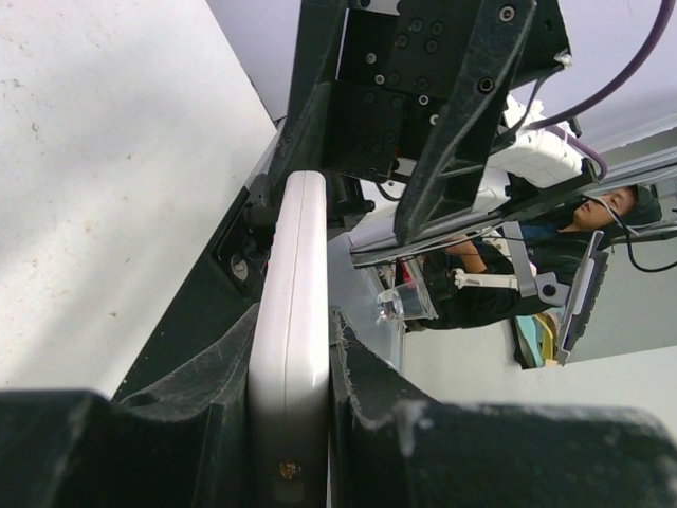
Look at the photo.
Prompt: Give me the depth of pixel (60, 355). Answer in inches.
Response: 11.8 in

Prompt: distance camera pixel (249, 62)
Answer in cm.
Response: 74.1 cm

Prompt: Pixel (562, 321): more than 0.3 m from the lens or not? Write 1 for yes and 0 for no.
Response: 1

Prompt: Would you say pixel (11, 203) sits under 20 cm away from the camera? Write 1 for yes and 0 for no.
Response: 0

